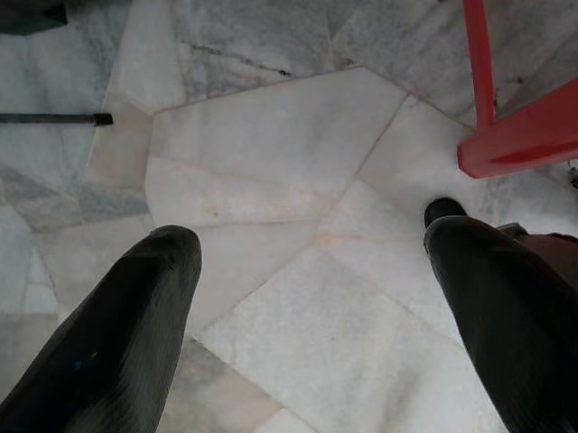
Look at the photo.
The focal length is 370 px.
1. distance the spot at pixel (x=22, y=61) and the spot at pixel (x=312, y=56)
I need it in centimeters. Round it.
Approximately 64 centimeters.
2. What distance is the spot at pixel (x=22, y=61) from the camera at, in centimeters? Round it.
Approximately 79 centimeters.
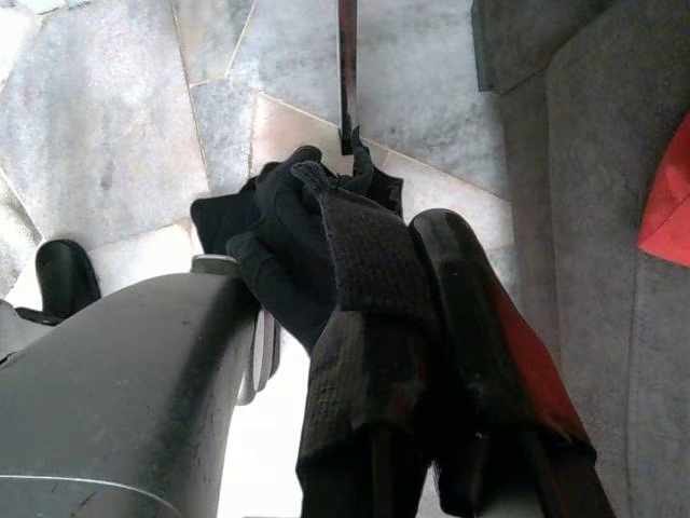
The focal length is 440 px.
3. distance the spot at pixel (x=442, y=308) and the spot at pixel (x=99, y=434)
I need it in centimeters. Round it.
Approximately 11 centimeters.
4. What distance is the marble floor located at (x=96, y=118) from the camera at, in centimeters? Round it.
Approximately 59 centimeters.
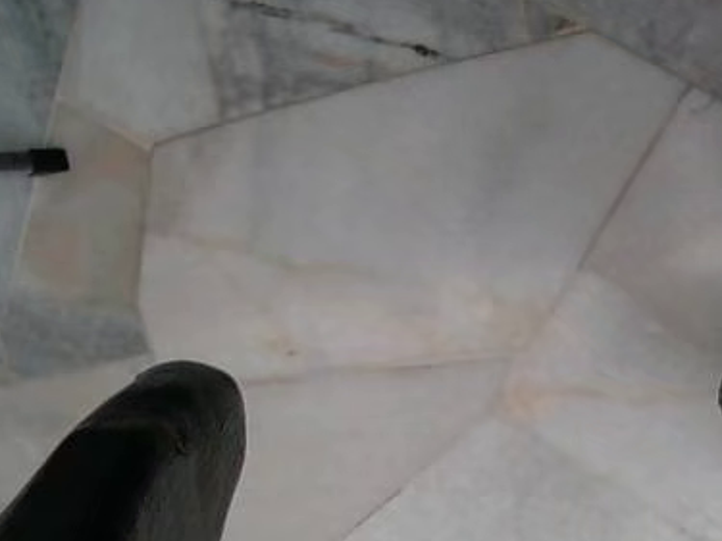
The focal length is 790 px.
5. distance the spot at pixel (x=617, y=268) and the marble floor located at (x=393, y=226)
I need it in centimeters. Round it.
Approximately 19 centimeters.
6. What distance is the marble floor located at (x=393, y=226) from the camera at, in centimeters? Round it.
Approximately 67 centimeters.
